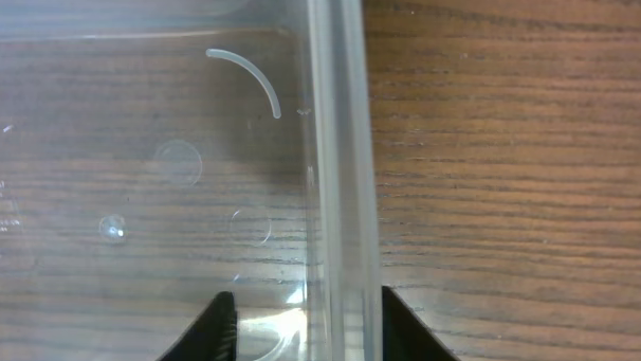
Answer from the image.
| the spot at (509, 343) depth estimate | 16.2 cm |
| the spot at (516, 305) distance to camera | 15.8 cm |
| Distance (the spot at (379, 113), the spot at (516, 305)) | 11.0 cm |
